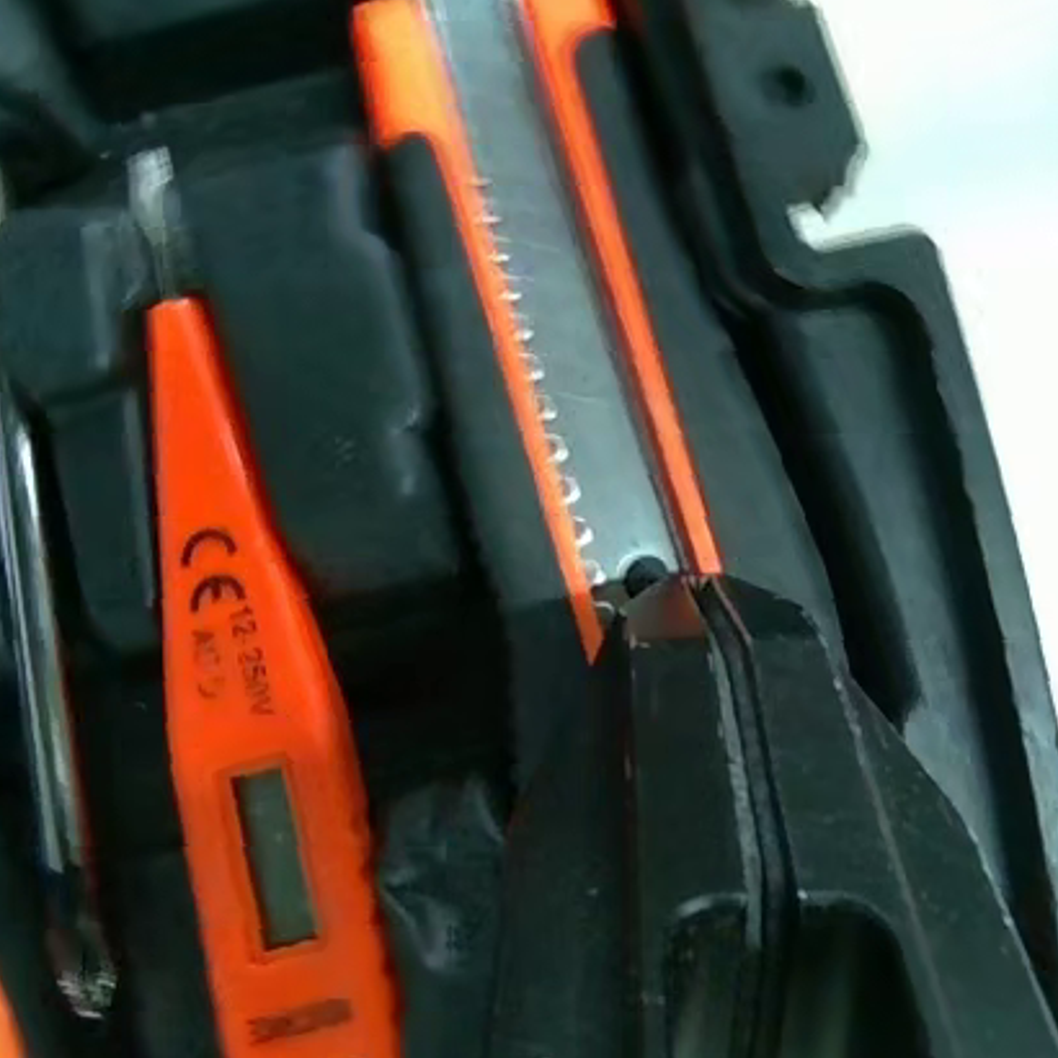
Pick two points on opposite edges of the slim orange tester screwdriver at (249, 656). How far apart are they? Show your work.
Real size ≈ 1.5 cm
Endpoints: (167, 671), (322, 644)
Size in the image = √((322 - 167)² + (671 - 644)²) = 157 px
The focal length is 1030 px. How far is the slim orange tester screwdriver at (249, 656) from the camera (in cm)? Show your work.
Depth = focal length × real size / size in the image = 1030 × 1.5 / 157 = 9.8 cm
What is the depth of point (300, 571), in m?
0.10
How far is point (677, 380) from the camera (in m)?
0.11
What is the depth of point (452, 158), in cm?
11.0
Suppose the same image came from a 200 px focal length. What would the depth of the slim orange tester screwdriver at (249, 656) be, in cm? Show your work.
Depth = focal length × real size / size in the image = 200 × 1.5 / 157 = 1.9 cm
